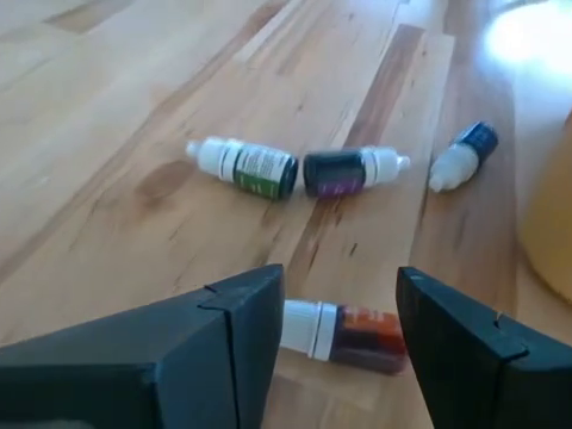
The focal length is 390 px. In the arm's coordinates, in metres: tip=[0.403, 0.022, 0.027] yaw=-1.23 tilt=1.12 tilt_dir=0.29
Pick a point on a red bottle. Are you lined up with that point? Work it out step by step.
Red bottle: pixel (346, 331)
Where the gripper would land, going straight down: (336, 313)
Gap right in the image ≈ 0.003 m
Gap up in the image ≈ -0.005 m
Image right, in the arm's axes = (cos(yaw), sin(yaw)) = (cos(-1.23), sin(-1.23)) = (0.334, -0.942)
Image up, in the arm's axes = (-sin(yaw), cos(yaw)) = (0.942, 0.334)
Move = gap right × image right + gap up × image up = 0.003 × (0.334, -0.942) + (-0.005) × (0.942, 0.334) = (-0.004, -0.004) m
New position = tip + move = (0.403, 0.022) + (-0.004, -0.004) = (0.399, 0.018) m
Distance to move = √((-0.004)² + (-0.004)²) = 0.006 m
Lined up (within 0.02 m)? 0.006 < 0.02, so yes
